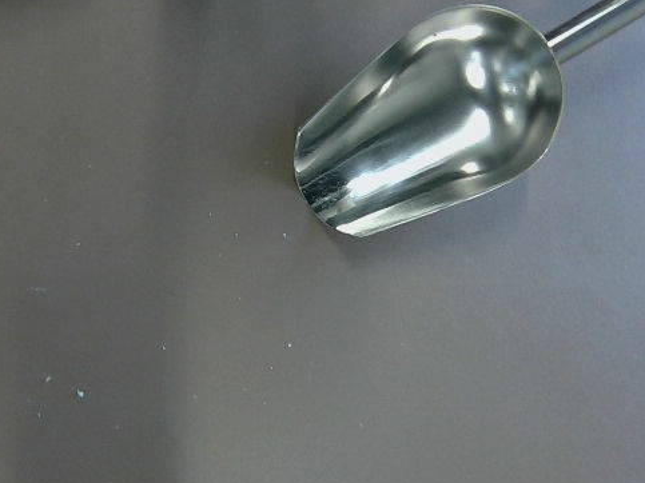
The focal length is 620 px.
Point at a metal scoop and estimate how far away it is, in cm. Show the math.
Pixel: (437, 110)
Endpoints: (450, 9), (552, 139)
Span in pixels = sqrt((552 - 450)^2 + (139 - 9)^2) = 165 px
Real span: about 8.7 cm
Distance = focal length * real span / span in pixels = 620 * 8.7 / 165 = 32.7 cm
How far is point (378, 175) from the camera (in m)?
0.340
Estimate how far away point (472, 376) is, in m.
0.359
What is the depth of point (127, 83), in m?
0.350
